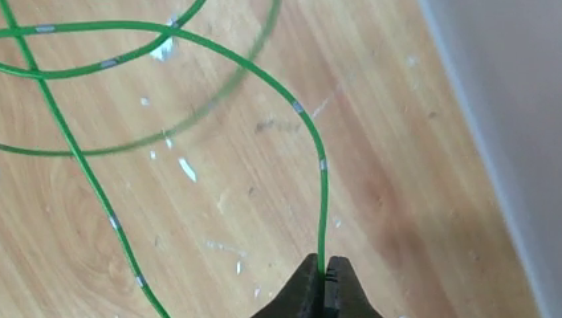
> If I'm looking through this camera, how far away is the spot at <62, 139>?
213 mm
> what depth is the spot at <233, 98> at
190 mm
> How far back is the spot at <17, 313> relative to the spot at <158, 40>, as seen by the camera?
43 mm
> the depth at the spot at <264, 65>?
184 mm
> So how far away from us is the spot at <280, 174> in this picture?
190 mm
